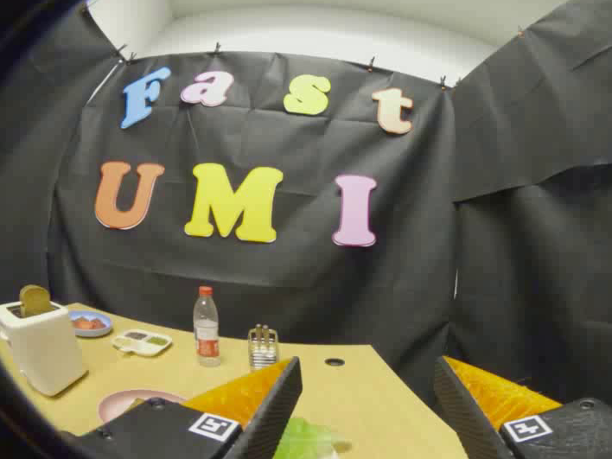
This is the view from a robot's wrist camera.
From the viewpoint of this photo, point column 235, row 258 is 100.7 centimeters away.
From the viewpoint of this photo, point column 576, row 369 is 33.1 centimeters away.
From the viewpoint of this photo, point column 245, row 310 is 97.9 centimeters away.
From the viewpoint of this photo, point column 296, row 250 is 103.0 centimeters away.
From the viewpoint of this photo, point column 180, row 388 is 44.8 centimeters away.
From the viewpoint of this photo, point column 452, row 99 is 110.0 centimeters away.
